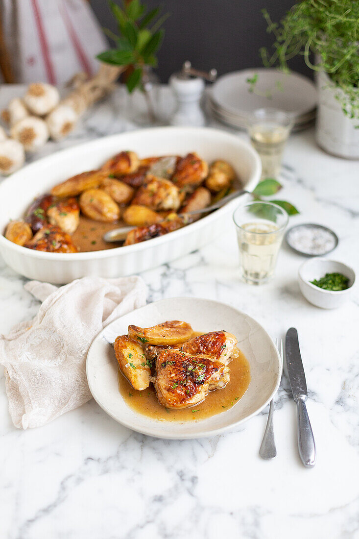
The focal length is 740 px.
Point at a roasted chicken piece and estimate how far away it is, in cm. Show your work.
Position in the image: (186, 378)
Edges: (154, 382), (227, 374)
Span in the image = sqrt((227 - 154)^2 + (382 - 374)^2) = 73 px
Real span ≈ 8.7 cm
Distance = focal length * real span / span in the image = 740 * 8.7 / 73 = 88.2 cm
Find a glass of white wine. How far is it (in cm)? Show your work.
Position in the image: (258, 239)
Edges: (255, 283), (262, 203)
Span in the image = sqrt((262 - 255)^2 + (283 - 203)^2) = 80 px
Real span ≈ 12.0 cm
Distance = focal length * real span / span in the image = 740 * 12.0 / 80 = 111.0 cm
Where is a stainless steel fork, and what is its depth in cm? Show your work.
Position in the image: (269, 431)
Edges: (266, 459), (279, 338)
Span in the image = sqrt((279 - 266)^2 + (459 - 338)^2) = 122 px
Real span ≈ 14.3 cm
Distance = focal length * real span / span in the image = 740 * 14.3 / 122 = 86.7 cm
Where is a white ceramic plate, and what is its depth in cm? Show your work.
Position in the image: (199, 322)
Edges: (86, 373), (280, 360)
Span in the image = sqrt((280 - 86)^2 + (373 - 360)^2) = 194 px
Real span ≈ 24.3 cm
Distance = focal length * real span / span in the image = 740 * 24.3 / 194 = 92.7 cm
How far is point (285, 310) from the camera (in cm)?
106.2
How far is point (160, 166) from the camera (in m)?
1.304
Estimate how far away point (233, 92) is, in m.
1.589
